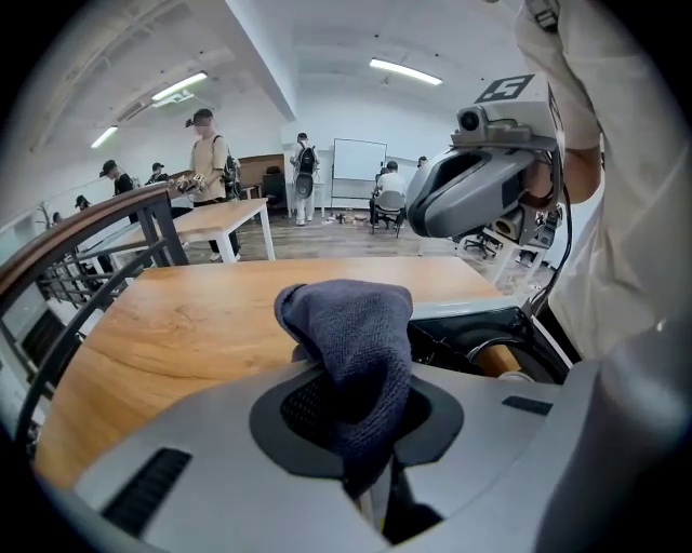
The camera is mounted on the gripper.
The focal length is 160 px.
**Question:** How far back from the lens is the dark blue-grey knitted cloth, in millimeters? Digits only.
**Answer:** 82

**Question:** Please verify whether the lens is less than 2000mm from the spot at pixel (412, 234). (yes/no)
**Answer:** no

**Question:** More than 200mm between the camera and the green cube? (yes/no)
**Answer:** no green cube in this image

